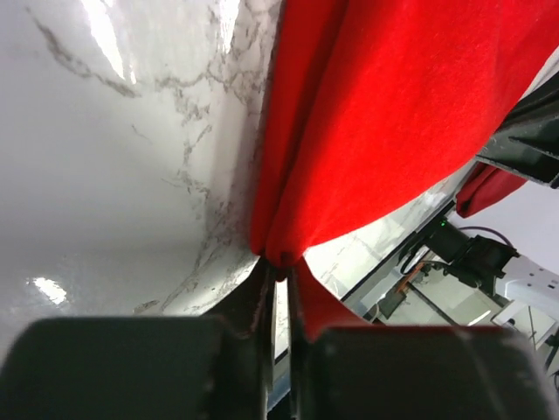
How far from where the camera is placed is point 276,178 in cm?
10.3

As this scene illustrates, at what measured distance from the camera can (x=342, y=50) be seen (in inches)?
3.20

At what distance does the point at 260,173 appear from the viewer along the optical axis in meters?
0.105

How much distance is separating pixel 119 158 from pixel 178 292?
0.067 meters

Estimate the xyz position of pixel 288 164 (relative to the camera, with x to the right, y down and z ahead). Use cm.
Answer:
(0.1, -1.4, 10.1)

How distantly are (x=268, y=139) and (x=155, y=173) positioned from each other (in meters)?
0.033

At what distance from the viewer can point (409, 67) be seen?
10.9cm

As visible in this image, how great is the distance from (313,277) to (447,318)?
15.047 feet

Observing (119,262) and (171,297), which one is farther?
(171,297)

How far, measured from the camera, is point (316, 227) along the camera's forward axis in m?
0.124

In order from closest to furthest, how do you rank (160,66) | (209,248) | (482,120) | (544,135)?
(160,66) < (209,248) < (482,120) < (544,135)

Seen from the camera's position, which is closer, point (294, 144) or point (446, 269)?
point (294, 144)

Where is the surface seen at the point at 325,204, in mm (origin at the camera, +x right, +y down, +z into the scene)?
(14, -2, 117)

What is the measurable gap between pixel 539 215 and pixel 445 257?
1.128 feet

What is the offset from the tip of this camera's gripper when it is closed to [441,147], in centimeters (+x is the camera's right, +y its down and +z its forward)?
(7.8, -4.9, 1.6)

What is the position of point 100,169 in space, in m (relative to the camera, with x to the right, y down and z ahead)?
(-0.035, -0.008, 0.065)

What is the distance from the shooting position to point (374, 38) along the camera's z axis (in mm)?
80

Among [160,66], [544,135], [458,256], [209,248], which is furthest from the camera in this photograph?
[458,256]

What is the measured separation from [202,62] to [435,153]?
0.133m

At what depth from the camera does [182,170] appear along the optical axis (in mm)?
82

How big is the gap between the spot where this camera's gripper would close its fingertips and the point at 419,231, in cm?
50.1

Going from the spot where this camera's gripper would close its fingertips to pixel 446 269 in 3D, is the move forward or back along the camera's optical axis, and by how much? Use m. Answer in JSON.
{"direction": "forward", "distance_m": 0.467}

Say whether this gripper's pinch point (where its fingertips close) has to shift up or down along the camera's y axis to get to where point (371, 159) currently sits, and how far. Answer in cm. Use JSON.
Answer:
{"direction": "up", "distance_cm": 3.8}

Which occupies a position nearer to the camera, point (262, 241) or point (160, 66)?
point (160, 66)

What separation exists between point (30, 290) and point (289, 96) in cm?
7.3

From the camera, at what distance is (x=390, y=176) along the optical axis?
151mm

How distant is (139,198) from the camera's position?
3.06 inches
